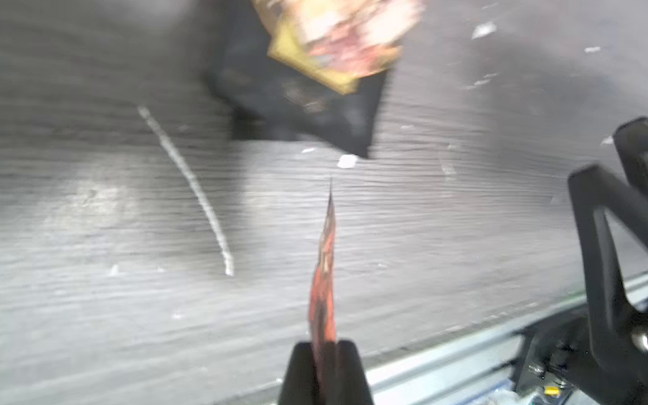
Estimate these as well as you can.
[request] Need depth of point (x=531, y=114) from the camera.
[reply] That's 0.282 meters.
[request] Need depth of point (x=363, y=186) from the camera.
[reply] That's 0.211 meters.
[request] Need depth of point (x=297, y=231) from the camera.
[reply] That's 0.196 meters.
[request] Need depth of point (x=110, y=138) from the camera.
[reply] That's 0.134 meters.
